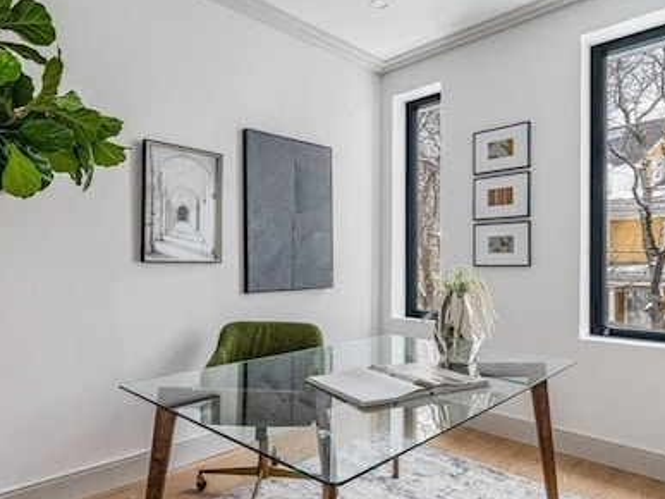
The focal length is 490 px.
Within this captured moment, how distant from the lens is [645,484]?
103 inches

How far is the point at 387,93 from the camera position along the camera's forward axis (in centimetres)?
399

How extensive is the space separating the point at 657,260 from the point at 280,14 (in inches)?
103

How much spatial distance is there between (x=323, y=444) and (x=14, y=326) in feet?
5.30

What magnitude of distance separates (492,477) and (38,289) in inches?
95.4

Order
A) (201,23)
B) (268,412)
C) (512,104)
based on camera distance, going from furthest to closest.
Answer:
(512,104), (201,23), (268,412)

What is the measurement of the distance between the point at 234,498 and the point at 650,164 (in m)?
2.84

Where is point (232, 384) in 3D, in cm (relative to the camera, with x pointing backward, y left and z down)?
(-169, 36, 48)

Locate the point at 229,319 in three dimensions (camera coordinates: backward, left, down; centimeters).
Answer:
(-287, 62, 42)

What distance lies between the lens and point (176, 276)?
8.54ft

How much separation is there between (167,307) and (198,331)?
239mm

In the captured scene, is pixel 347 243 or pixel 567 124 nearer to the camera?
pixel 567 124

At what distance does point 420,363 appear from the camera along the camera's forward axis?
197 cm

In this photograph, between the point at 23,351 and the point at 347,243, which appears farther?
the point at 347,243

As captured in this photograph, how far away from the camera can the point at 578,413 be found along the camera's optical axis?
296 cm

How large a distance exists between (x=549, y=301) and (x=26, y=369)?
285 centimetres

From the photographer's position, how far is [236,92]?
2.92 m

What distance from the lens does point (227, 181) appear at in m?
2.86

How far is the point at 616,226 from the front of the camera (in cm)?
303

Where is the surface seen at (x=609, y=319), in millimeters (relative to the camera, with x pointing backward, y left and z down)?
(-3020, -1595, 411)

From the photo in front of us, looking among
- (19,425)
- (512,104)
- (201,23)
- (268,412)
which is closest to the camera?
(268,412)

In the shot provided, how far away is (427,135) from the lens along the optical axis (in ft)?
13.2

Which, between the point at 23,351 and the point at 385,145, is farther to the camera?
the point at 385,145
